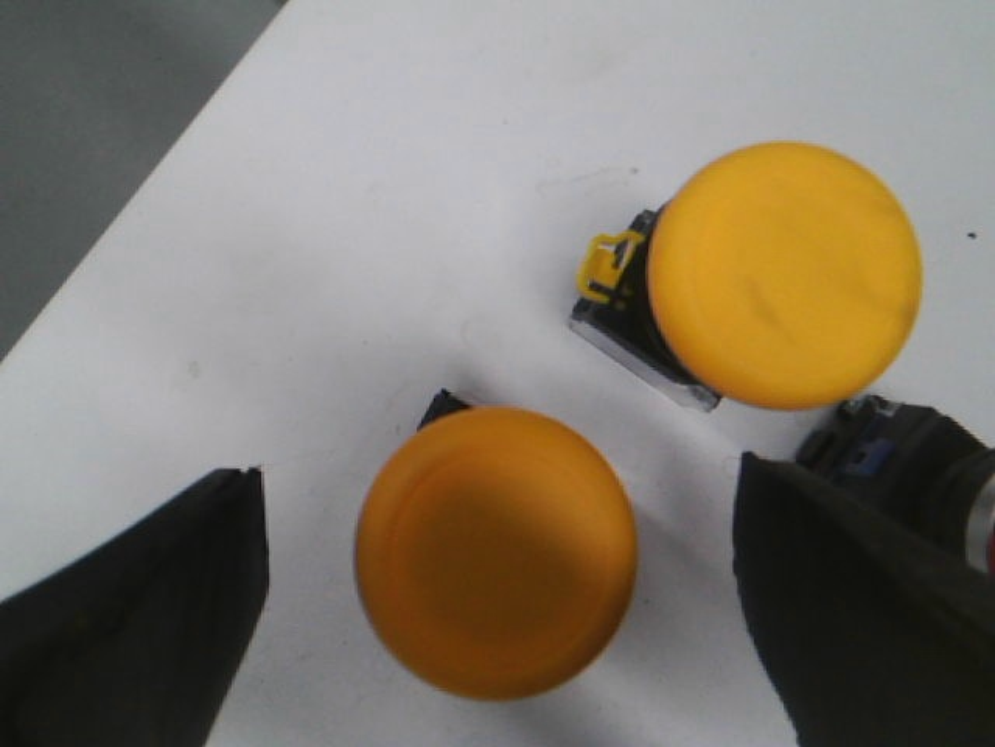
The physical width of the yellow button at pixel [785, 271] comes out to 38 mm.
